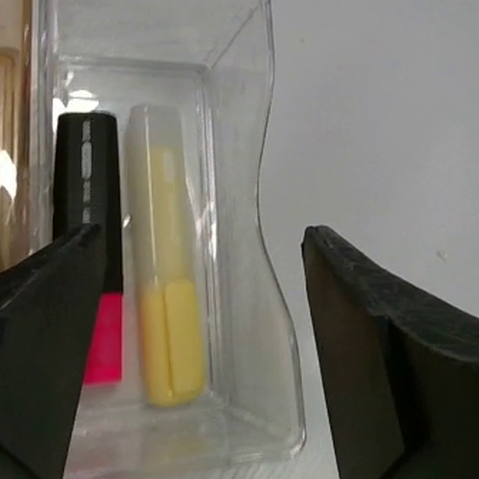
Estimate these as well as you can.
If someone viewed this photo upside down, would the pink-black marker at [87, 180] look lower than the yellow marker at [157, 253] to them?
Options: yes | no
yes
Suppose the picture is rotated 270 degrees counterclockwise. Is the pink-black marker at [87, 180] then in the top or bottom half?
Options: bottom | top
top
